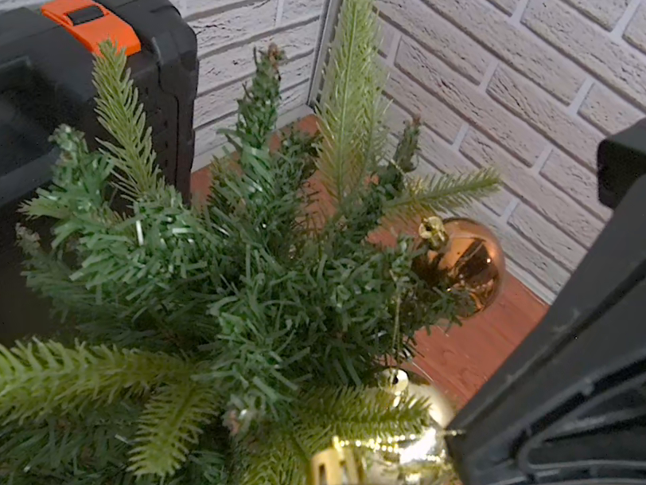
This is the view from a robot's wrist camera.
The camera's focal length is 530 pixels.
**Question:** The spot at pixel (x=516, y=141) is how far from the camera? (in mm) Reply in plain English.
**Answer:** 773 mm, roughly.

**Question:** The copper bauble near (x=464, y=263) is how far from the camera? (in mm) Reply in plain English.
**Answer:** 246 mm, roughly.

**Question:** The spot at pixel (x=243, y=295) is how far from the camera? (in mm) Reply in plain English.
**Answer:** 180 mm, roughly.

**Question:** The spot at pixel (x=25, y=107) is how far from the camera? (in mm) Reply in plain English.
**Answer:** 366 mm, roughly.

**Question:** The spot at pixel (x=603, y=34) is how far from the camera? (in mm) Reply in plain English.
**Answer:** 652 mm, roughly.

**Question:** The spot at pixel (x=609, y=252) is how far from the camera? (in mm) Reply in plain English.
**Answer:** 117 mm, roughly.

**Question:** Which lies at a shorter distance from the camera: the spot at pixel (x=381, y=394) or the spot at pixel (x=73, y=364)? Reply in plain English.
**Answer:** The spot at pixel (x=73, y=364), it seems.

